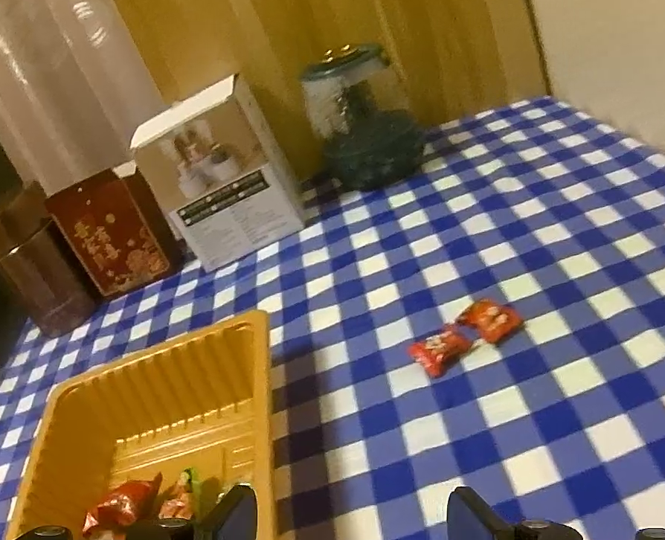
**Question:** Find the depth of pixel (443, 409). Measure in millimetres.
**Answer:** 365 mm

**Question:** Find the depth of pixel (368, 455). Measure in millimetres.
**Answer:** 356 mm

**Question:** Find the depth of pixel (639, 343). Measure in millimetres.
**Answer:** 343 mm

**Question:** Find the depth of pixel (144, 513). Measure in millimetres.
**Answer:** 359 mm

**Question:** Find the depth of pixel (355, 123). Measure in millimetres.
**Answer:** 635 mm

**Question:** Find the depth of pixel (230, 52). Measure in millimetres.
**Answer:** 682 mm

